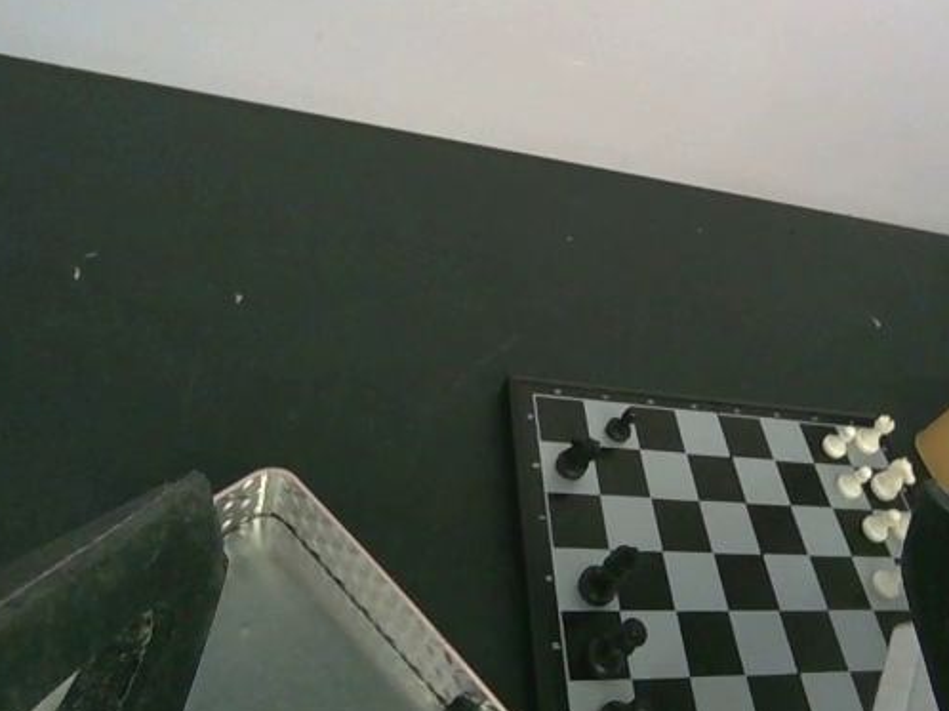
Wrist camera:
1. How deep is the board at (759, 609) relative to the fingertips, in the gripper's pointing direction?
0.210 m.
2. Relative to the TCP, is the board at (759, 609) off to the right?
Yep.
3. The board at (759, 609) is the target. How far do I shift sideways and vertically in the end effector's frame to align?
Right: 0.102 m / down: 0.265 m.
